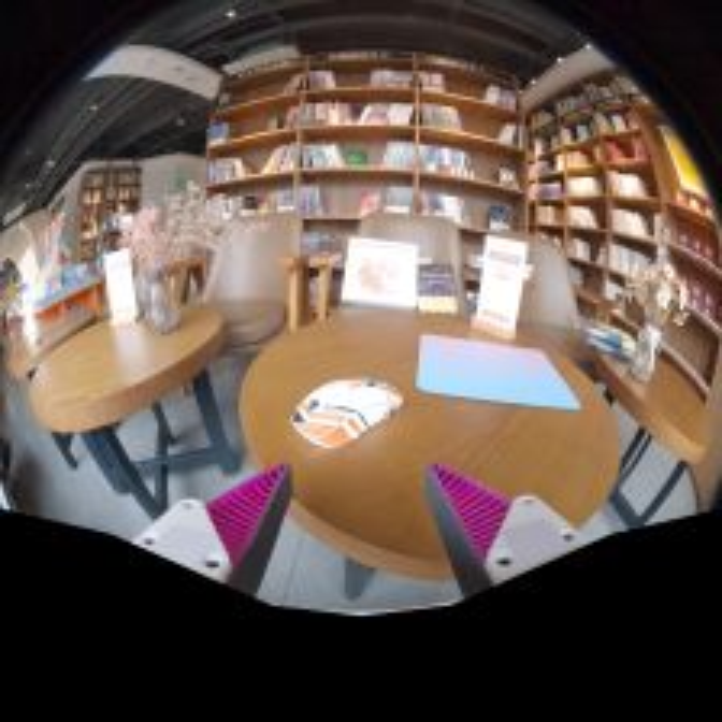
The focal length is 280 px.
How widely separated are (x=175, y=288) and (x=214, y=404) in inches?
25.73

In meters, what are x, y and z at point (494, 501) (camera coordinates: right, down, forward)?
(0.058, 0.061, 0.101)

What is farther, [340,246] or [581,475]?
[340,246]

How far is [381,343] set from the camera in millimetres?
501

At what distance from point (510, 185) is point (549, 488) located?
2209 millimetres

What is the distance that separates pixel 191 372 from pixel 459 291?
0.984 metres

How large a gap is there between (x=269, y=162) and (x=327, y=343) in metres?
1.959

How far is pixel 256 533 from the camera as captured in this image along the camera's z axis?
86 millimetres

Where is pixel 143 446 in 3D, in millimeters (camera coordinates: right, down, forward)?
(-865, 344, 822)

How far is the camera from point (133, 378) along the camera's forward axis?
1.115ft

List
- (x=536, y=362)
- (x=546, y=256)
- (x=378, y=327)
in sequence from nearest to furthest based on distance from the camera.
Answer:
(x=536, y=362) → (x=378, y=327) → (x=546, y=256)

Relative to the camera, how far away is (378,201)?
1.923 metres

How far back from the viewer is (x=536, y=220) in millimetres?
2839

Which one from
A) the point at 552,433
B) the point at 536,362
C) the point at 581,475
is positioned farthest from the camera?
the point at 536,362

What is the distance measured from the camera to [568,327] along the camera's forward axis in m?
1.067

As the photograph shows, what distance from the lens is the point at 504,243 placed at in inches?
19.89

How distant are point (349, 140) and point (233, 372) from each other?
6.324ft

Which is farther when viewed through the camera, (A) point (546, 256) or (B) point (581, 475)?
(A) point (546, 256)

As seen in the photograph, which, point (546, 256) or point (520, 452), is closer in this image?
point (520, 452)

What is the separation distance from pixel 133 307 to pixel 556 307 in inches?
64.20

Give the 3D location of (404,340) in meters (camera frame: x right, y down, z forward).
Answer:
(0.080, -0.037, 0.519)

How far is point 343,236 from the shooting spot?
2093mm

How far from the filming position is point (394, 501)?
21.1cm
